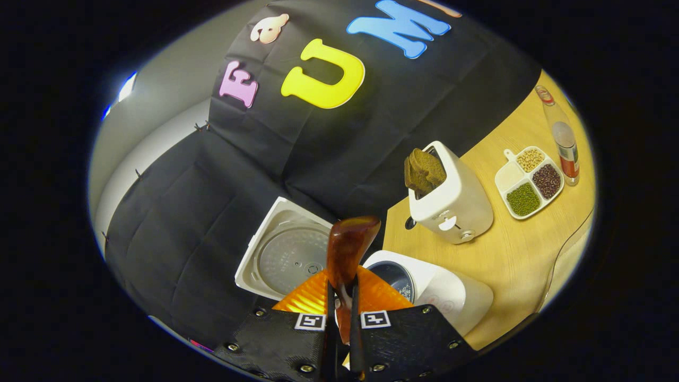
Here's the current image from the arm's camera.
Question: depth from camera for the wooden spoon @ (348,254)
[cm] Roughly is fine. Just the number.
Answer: 9

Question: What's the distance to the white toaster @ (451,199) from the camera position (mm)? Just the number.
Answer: 255

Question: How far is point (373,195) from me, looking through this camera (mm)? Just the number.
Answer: 787

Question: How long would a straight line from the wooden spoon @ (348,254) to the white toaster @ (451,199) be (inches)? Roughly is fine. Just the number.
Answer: 10

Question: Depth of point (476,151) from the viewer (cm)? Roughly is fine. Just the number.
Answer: 42

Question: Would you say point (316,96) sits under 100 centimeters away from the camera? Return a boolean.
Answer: true

